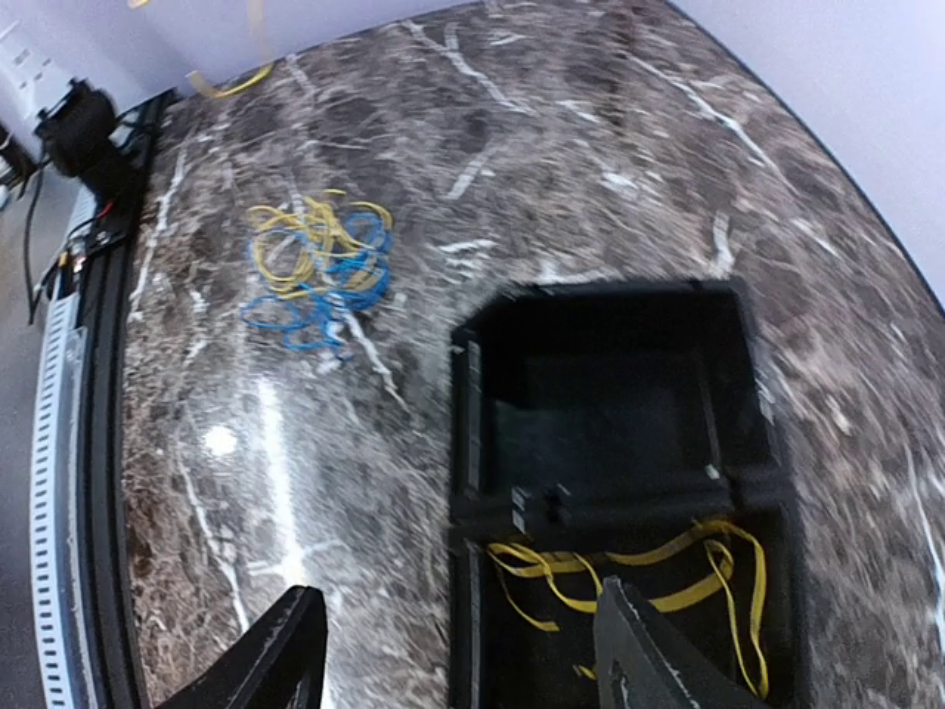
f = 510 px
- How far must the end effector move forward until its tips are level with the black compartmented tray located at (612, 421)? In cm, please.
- 20.0 centimeters along the approach axis.
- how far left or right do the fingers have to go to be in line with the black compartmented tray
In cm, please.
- 9.6 centimeters right, approximately.
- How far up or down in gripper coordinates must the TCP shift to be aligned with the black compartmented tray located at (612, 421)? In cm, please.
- Go 8.4 centimeters down.
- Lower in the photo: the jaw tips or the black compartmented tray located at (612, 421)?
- The jaw tips are lower in the photo.
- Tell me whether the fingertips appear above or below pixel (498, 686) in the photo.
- The fingertips appear above pixel (498, 686) in the photo.
